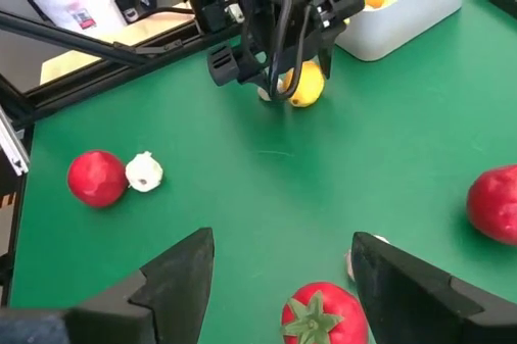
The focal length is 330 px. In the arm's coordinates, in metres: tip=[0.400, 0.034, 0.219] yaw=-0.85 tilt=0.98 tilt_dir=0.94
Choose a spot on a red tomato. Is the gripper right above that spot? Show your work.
Red tomato: at (513, 188)
Spot straight below the gripper: (335, 328)
Error right in the picture: about 0.148 m
Error up in the picture: about 0.095 m
Picture right, in the arm's axes = (cos(yaw), sin(yaw)) = (cos(-0.85), sin(-0.85)) = (0.660, -0.751)
Picture up, in the arm's axes = (-sin(yaw), cos(yaw)) = (0.751, 0.660)
Move = error right * picture right + error up * picture up = 0.148 * (0.660, -0.751) + 0.095 * (0.751, 0.660) = (0.169, -0.048) m
New position = tip + move = (0.400, 0.034) + (0.169, -0.048) = (0.569, -0.014) m
Distance to move = sqrt(0.169^2 + (-0.048)^2) = 0.176 m
Lined up (within 0.02 m)? 0.176 >= 0.02, so no
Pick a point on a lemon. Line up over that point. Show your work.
Lemon: at (307, 95)
Spot straight below the gripper: (335, 328)
Error right in the picture: about -0.003 m
Error up in the picture: about 0.278 m
Picture right, in the arm's axes = (cos(yaw), sin(yaw)) = (cos(-0.85), sin(-0.85)) = (0.660, -0.751)
Picture up, in the arm's axes = (-sin(yaw), cos(yaw)) = (0.751, 0.660)
Move = error right * picture right + error up * picture up = -0.003 * (0.660, -0.751) + 0.278 * (0.751, 0.660) = (0.207, 0.186) m
New position = tip + move = (0.400, 0.034) + (0.207, 0.186) = (0.607, 0.220) m
Distance to move = sqrt(0.207^2 + 0.186^2) = 0.278 m
Already lined up (within 0.02 m)? 0.278 >= 0.02, so no
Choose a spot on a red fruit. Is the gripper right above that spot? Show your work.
Red fruit: at (97, 183)
Spot straight below the gripper: (335, 328)
Error right in the picture: about -0.255 m
Error up in the picture: about 0.172 m
Picture right, in the arm's axes = (cos(yaw), sin(yaw)) = (cos(-0.85), sin(-0.85)) = (0.660, -0.751)
Picture up, in the arm's axes = (-sin(yaw), cos(yaw)) = (0.751, 0.660)
Move = error right * picture right + error up * picture up = -0.255 * (0.660, -0.751) + 0.172 * (0.751, 0.660) = (-0.039, 0.305) m
New position = tip + move = (0.400, 0.034) + (-0.039, 0.305) = (0.361, 0.339) m
Distance to move = sqrt((-0.039)^2 + 0.305^2) = 0.307 m
Lined up (within 0.02 m)? 0.307 >= 0.02, so no
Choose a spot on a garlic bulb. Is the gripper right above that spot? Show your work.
Garlic bulb: at (143, 167)
Spot straight below the gripper: (335, 328)
Error right in the picture: about -0.206 m
Error up in the picture: about 0.194 m
Picture right, in the arm's axes = (cos(yaw), sin(yaw)) = (cos(-0.85), sin(-0.85)) = (0.660, -0.751)
Picture up, in the arm's axes = (-sin(yaw), cos(yaw)) = (0.751, 0.660)
Move = error right * picture right + error up * picture up = -0.206 * (0.660, -0.751) + 0.194 * (0.751, 0.660) = (0.010, 0.283) m
New position = tip + move = (0.400, 0.034) + (0.010, 0.283) = (0.410, 0.317) m
Distance to move = sqrt(0.010^2 + 0.283^2) = 0.283 m
Lined up (within 0.02 m)? 0.283 >= 0.02, so no
